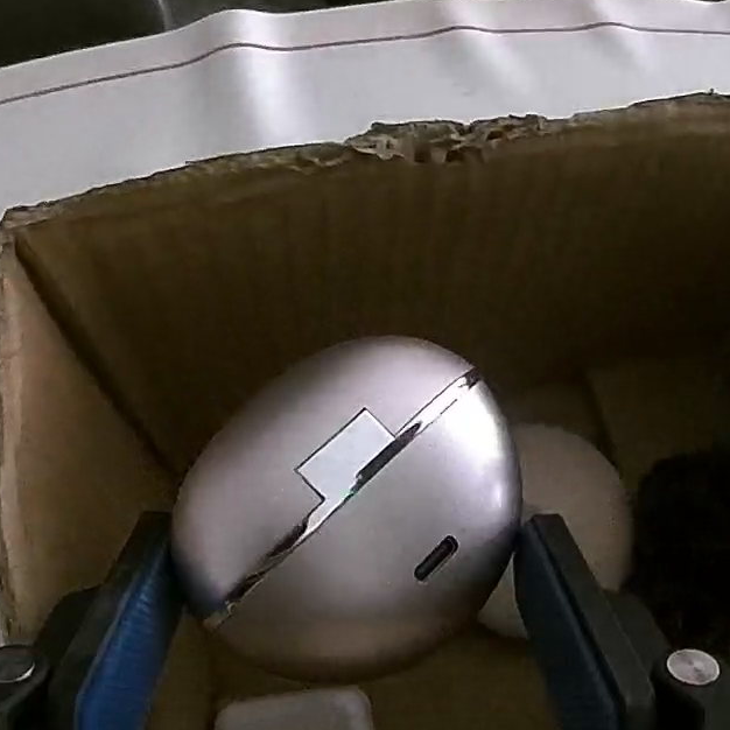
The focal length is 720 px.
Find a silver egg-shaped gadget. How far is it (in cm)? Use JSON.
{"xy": [342, 526], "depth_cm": 10.0}
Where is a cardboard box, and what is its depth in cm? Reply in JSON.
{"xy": [652, 279], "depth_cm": 20.6}
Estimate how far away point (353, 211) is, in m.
0.14
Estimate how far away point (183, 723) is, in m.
0.16
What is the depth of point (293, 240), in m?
0.15
